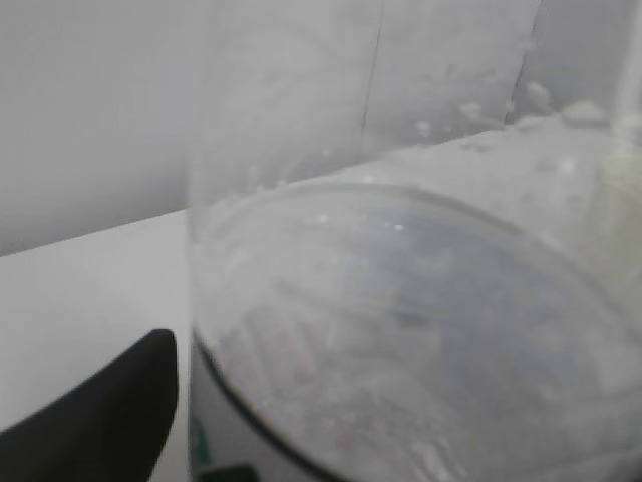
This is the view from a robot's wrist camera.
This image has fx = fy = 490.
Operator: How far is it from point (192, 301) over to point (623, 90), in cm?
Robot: The distance is about 64.8 cm.
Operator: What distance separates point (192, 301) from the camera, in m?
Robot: Point (192, 301) sits about 0.254 m away.
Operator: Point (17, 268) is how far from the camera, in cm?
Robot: 26.0 cm.
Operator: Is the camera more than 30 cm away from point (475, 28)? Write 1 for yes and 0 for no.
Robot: 1
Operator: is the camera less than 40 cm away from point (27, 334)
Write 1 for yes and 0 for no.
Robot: 1
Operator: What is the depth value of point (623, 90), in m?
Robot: Roughly 0.653 m from the viewpoint.
